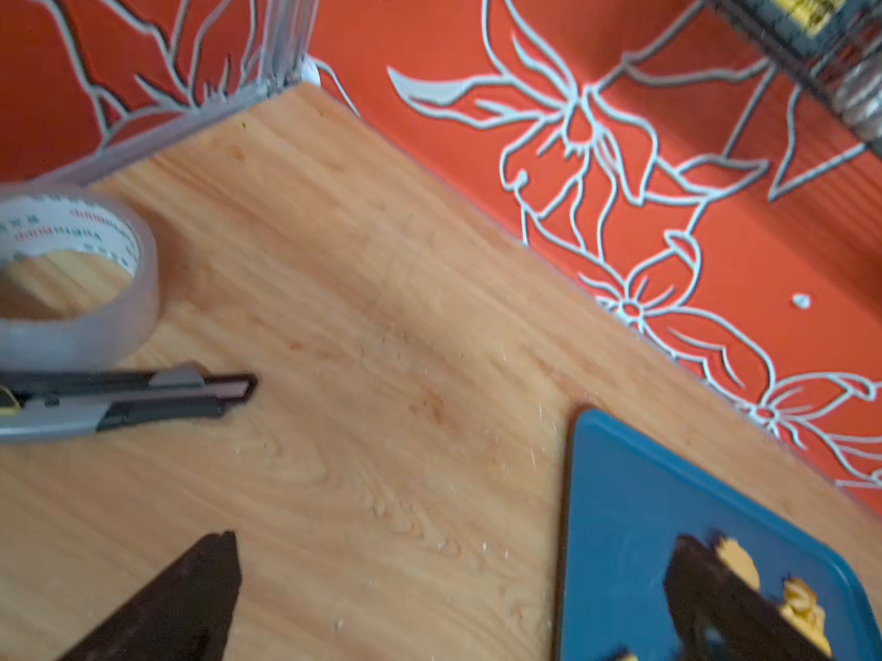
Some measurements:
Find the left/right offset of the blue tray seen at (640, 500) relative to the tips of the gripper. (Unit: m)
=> 0.166 m right, approximately.
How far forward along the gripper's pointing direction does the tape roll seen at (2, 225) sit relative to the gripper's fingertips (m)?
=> 0.164 m forward.
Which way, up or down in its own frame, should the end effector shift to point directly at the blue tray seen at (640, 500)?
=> Move the gripper down.
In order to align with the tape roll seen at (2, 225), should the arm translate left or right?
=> left
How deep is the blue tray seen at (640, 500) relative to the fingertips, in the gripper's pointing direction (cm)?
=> Approx. 20.3 cm.
